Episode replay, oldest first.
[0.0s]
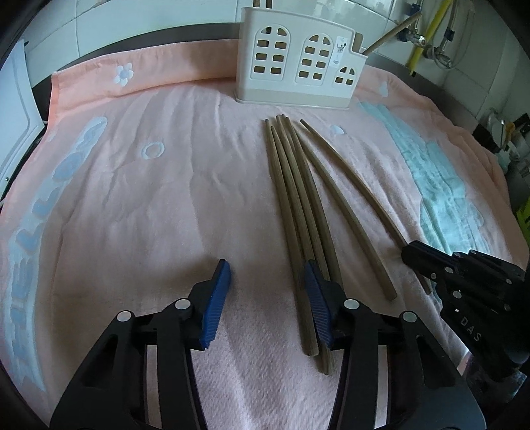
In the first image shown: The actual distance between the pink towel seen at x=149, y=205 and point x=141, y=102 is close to 22.1 centimetres.
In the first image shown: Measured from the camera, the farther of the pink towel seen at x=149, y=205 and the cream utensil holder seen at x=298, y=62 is the cream utensil holder.
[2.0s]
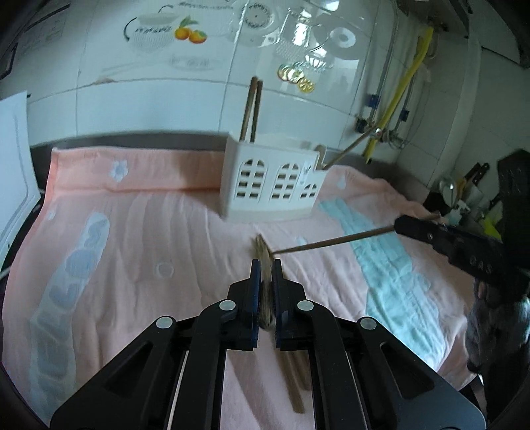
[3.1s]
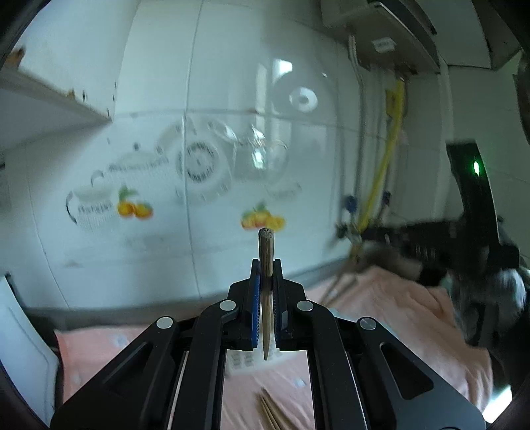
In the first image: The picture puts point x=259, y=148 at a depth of 19.7 centimetres.
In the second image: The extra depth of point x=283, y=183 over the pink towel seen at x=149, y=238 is 7.3 centimetres.
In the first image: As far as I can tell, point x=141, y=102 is 24.1 centimetres from the camera.
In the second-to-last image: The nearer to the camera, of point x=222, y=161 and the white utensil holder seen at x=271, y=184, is the white utensil holder seen at x=271, y=184.
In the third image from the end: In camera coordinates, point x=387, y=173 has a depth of 20.7 centimetres.
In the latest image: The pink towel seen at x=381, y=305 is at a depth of 49.5 centimetres.
